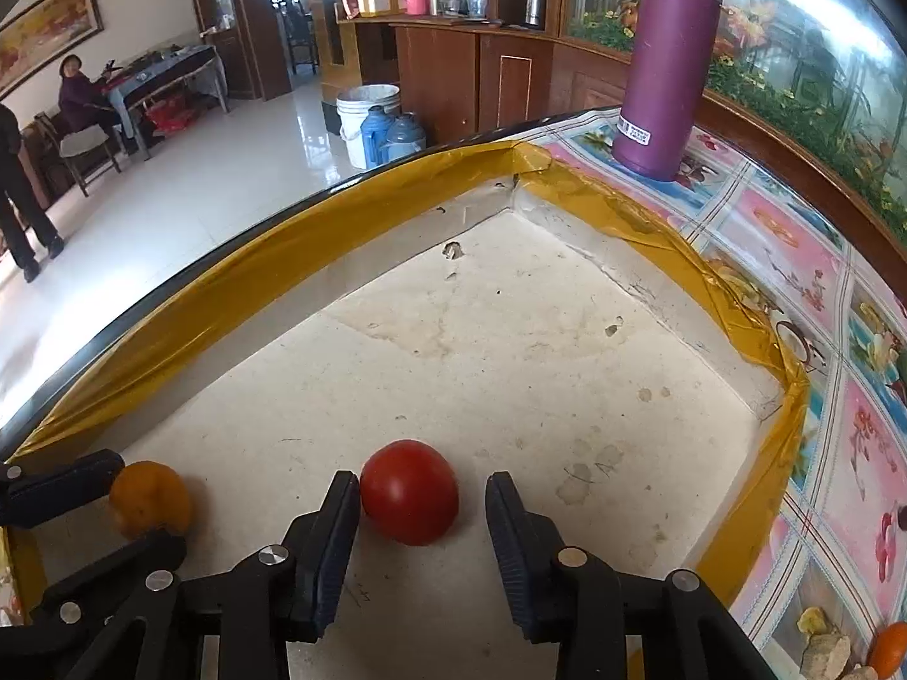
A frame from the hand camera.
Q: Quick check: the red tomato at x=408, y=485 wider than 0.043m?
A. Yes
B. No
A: B
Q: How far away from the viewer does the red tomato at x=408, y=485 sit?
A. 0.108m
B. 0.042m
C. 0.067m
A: A
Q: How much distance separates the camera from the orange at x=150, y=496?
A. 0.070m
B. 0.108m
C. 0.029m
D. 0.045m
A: B
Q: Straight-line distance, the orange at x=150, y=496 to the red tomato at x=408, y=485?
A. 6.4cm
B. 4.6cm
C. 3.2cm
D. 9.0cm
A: D
